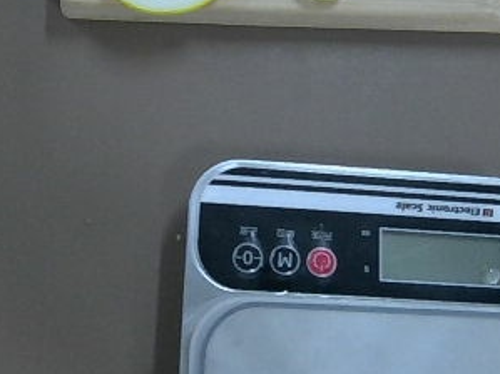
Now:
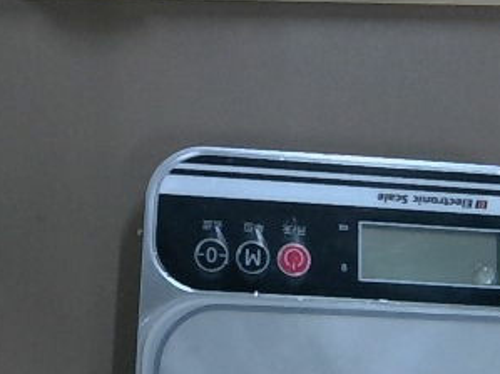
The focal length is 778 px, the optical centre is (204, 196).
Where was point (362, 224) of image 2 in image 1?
[382, 230]
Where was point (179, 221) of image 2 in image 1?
[219, 227]
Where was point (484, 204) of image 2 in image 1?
[490, 212]
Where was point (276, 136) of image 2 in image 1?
[302, 150]
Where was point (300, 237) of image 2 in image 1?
[327, 242]
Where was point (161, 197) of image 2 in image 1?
[202, 205]
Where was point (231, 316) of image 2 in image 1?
[269, 312]
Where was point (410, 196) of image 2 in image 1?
[425, 205]
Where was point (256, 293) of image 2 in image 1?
[288, 292]
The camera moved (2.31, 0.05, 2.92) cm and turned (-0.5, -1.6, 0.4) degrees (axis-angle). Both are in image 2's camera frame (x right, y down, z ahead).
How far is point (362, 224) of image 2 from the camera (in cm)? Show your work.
In image 1: (382, 230)
Lens distortion: small
With the camera's turn undone = (382, 230) rotated by (0.5, 1.6, -0.4) degrees = (405, 222)
Shift in x = 405 − 362 = 43 px
Pixels from centre = 405 − 204 = 201 px
Depth = (focal length × move right − pixels from centre × move ahead) ÷ shift = (778 × 2.31 − 201 × 2.92) ÷ 43 = (1797.18 − 586.92) ÷ 43 = 1210.26 ÷ 43 = 28.1 cm
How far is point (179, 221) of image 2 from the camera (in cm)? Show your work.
In image 1: (219, 227)
Lens distortion: small
With the camera's turn undone = (219, 227) rotated by (0.5, 1.6, -0.4) degrees = (241, 220)
Shift in x = 241 − 179 = 62 px
Pixels from centre = 241 − 204 = 37 px
Depth = (focal length × move right − pixels from centre × move ahead) ÷ shift = (778 × 2.31 − 37 × 2.92) ÷ 62 = (1797.18 − 108.04) ÷ 62 = 1689.14 ÷ 62 = 27.2 cm
